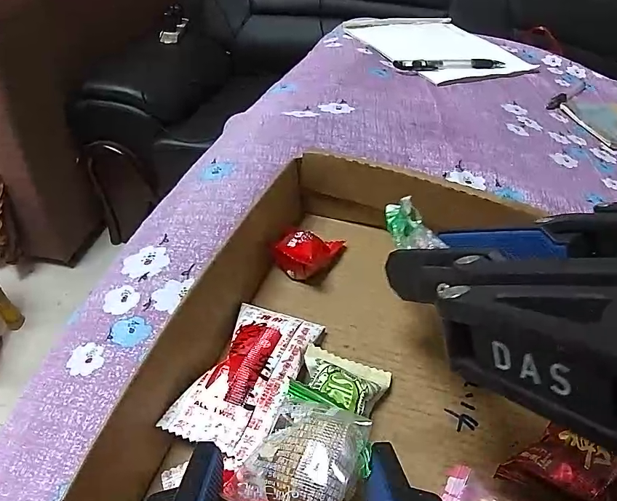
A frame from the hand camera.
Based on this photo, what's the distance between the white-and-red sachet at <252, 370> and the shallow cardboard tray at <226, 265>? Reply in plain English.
I'd say 4.8 centimeters.
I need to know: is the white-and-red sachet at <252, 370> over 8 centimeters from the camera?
yes
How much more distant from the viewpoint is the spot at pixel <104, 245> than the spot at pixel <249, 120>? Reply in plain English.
Looks like 105.3 centimeters.
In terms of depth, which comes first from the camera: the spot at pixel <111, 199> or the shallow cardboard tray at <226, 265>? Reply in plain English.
Closer: the shallow cardboard tray at <226, 265>
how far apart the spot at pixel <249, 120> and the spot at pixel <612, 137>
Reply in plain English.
About 34.4 centimeters.
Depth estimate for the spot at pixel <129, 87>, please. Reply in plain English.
Looks like 104.1 centimeters.
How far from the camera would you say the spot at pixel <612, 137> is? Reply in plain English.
Close to 36.1 centimeters.
